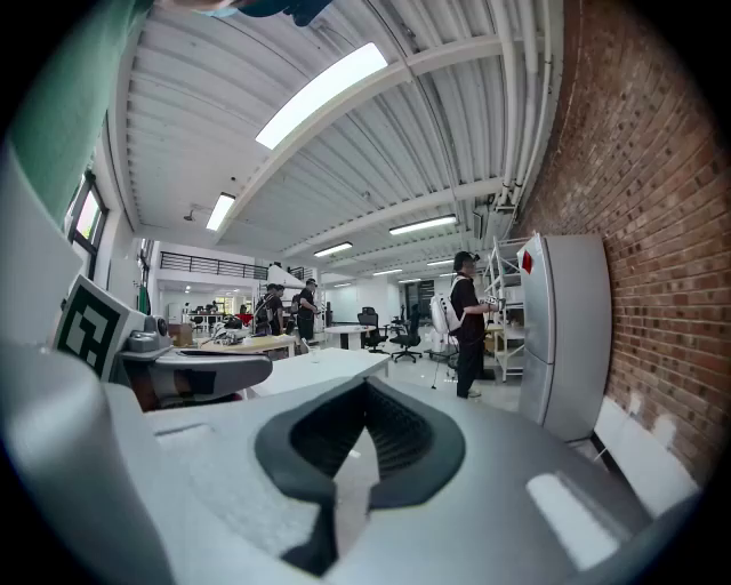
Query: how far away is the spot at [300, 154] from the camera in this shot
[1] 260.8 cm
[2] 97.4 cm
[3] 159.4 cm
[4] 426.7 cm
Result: [3] 159.4 cm
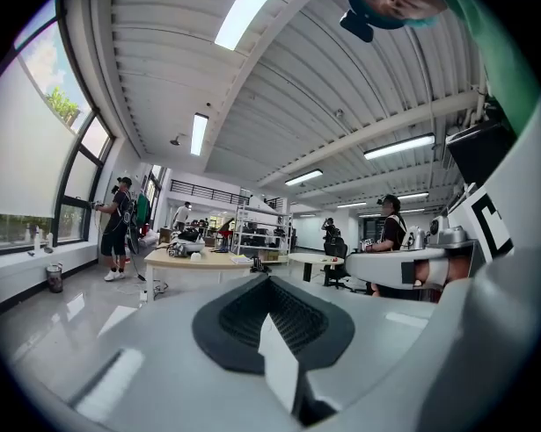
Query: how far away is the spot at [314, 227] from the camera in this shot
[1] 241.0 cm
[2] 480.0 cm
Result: [2] 480.0 cm
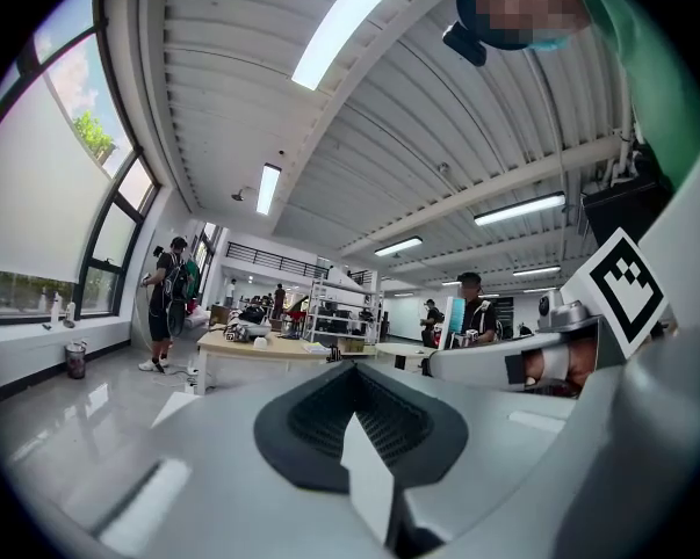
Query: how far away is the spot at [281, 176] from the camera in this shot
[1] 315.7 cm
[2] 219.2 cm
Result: [2] 219.2 cm
